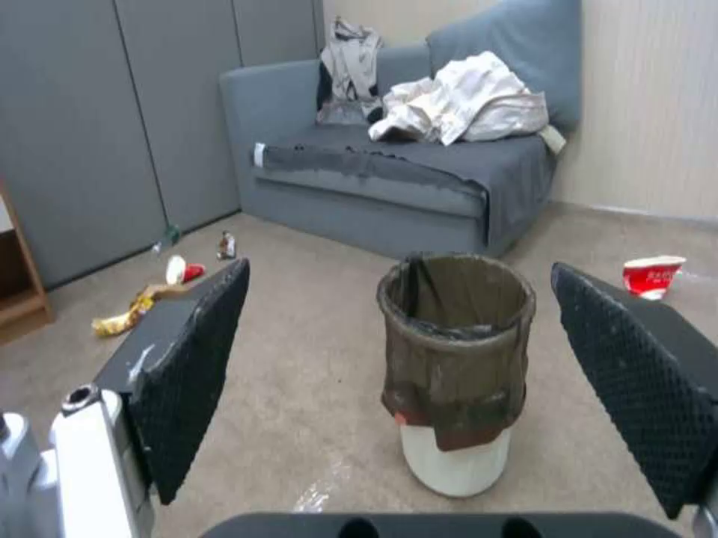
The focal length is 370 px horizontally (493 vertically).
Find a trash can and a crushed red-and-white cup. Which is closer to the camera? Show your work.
Trash can: at (460, 311), depth ≈ 74.2 cm
Crushed red-and-white cup: at (180, 271), depth ≈ 143.6 cm
Compare the depths: 74.2 < 143.6
Closer: trash can
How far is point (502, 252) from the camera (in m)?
1.340
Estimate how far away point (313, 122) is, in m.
2.112
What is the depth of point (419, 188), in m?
1.204
